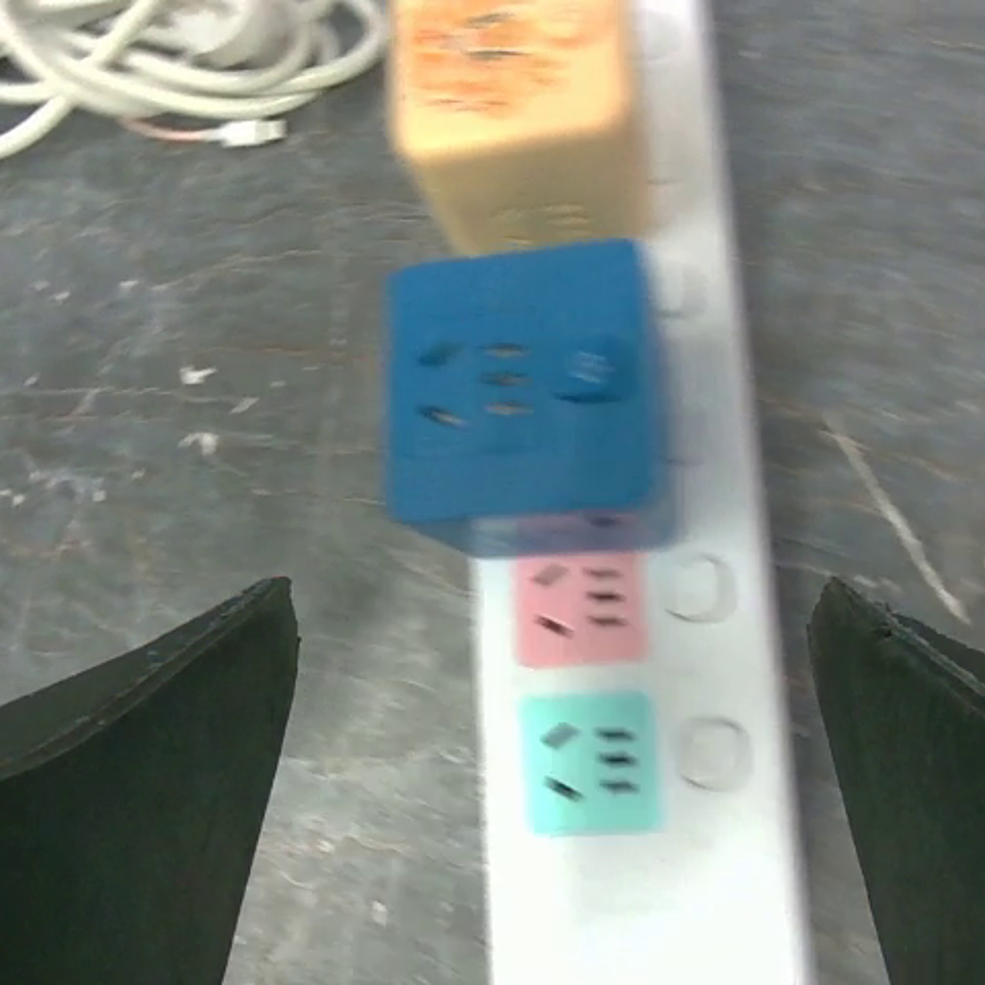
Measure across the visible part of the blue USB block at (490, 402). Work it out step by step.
Physical size ~ 6.0 cm
Edges: (387, 408), (666, 392)
Size in the image = sqrt((666 - 387)**2 + (408 - 392)**2) = 279 px
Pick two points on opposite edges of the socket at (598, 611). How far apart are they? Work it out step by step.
Physical size ~ 3.3 cm
Edges: (518, 611), (643, 611)
Size in the image = 643 - 518 = 125 px
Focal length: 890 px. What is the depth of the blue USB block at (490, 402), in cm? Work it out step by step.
Depth = focal length * physical size / size in the image = 890 * 6.0 / 279 = 19.1 cm
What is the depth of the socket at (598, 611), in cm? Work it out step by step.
Depth = focal length * physical size / size in the image = 890 * 3.3 / 125 = 23.5 cm
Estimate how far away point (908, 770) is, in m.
0.107
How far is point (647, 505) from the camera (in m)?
0.180
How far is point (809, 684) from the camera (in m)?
0.248
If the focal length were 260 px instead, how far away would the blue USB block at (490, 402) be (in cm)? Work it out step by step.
Depth = focal length * physical size / size in the image = 260 * 6.0 / 279 = 5.6 cm
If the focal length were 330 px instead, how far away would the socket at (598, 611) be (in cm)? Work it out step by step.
Depth = focal length * physical size / size in the image = 330 * 3.3 / 125 = 8.7 cm
